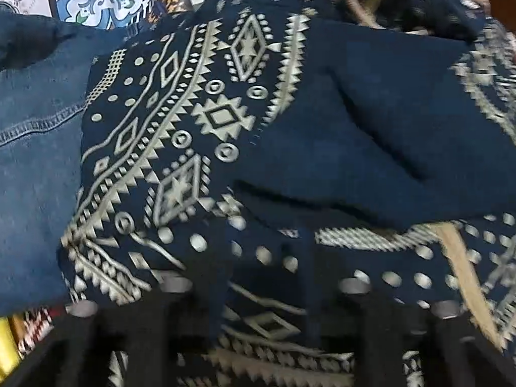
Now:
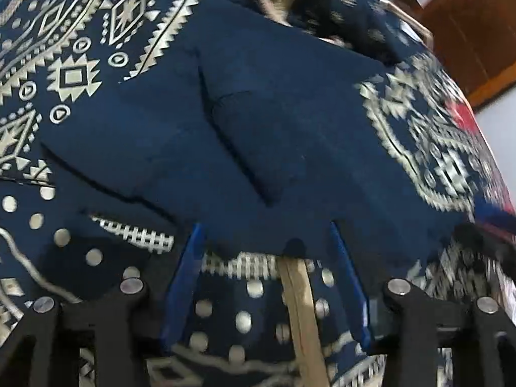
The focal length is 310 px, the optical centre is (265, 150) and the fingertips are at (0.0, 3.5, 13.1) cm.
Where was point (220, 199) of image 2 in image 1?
[384, 187]
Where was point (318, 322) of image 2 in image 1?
[474, 267]
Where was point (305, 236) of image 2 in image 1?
[452, 201]
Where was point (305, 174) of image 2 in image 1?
[438, 151]
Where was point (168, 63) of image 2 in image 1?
[308, 86]
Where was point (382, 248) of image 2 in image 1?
[504, 198]
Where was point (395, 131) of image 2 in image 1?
[488, 98]
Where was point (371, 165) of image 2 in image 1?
[479, 131]
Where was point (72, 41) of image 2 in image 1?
[202, 85]
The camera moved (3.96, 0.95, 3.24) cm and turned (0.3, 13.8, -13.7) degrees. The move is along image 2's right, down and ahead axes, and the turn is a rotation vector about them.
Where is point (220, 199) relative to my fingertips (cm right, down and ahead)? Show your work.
Same point in image 1: (384, 187)
Lens distortion: too large to triangulate
Estimated depth: about 13.9 cm
Right of the camera = (x - centre x) * depth / focal length = (220 - 265) * 13.9 / 310 = -2.0 cm
Down from the camera = (y - centre y) * depth / focal length = (199 - 150) * 13.9 / 310 = 2.2 cm
From the fingertips = (right, down, depth) - fingertips = (-2.0, 2.2, 13.9) - (0.0, 3.5, 13.1) = (-2.0, -1.3, 0.8) cm
Is that point where the fingertips would close? maybe
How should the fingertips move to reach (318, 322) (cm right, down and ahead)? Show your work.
Same point in image 1: (474, 267)
Lens distortion: too large to triangulate
Estimated depth: about 12.6 cm
Right of the camera: about 2.4 cm
Down from the camera: about 7.9 cm
From the fingertips = (right, down, depth) - fingertips = (2.4, 7.9, 12.6) - (0.0, 3.5, 13.1) = (2.4, 4.4, -0.5) cm
Is that point where the fingertips would close? no
